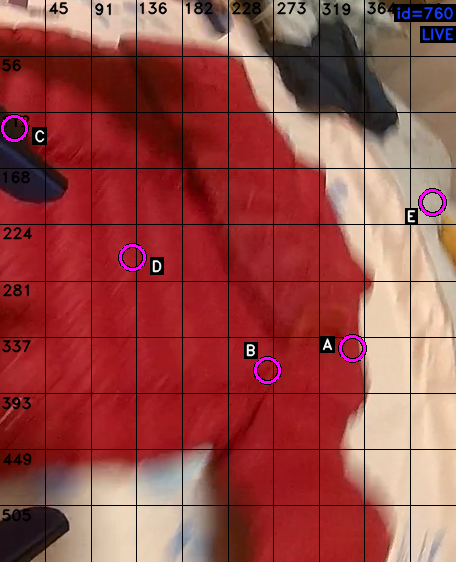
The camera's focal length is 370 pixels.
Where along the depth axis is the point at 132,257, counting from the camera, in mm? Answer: 222 mm.
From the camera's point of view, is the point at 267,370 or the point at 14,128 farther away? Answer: Probably the point at 267,370.
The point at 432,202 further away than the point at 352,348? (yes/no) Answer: yes
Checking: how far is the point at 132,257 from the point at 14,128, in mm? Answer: Roughly 146 mm.
